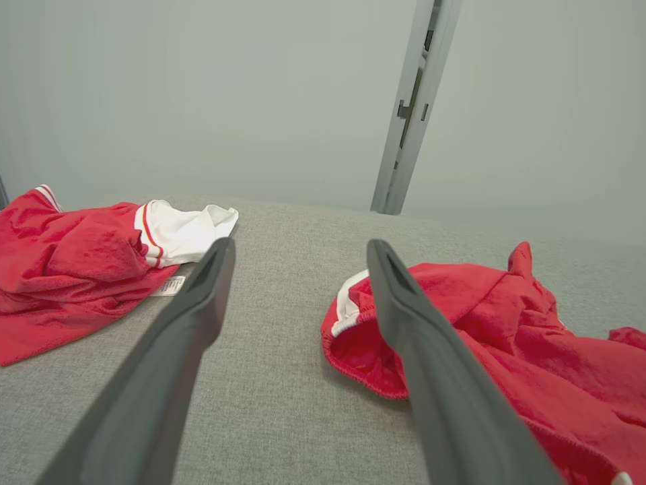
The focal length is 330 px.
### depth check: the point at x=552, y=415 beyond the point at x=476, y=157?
no

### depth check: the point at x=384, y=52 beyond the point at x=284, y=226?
yes

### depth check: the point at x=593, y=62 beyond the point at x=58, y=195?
no

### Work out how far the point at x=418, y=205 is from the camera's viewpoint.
81.4 centimeters

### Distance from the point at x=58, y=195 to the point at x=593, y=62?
124.2 centimeters

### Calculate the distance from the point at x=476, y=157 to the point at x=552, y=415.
64.5 centimeters

